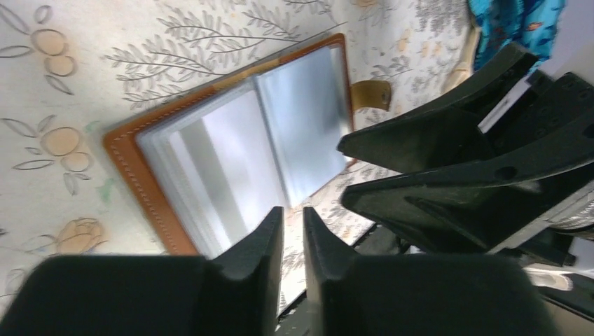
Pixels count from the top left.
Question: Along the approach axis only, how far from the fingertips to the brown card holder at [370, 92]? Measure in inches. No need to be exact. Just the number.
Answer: 4

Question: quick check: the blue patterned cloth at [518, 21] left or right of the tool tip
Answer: right

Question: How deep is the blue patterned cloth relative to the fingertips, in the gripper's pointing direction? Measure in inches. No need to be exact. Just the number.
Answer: 12

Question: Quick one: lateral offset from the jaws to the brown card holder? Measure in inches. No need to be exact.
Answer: right: 2

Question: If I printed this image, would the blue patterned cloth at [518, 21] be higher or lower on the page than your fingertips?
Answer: higher

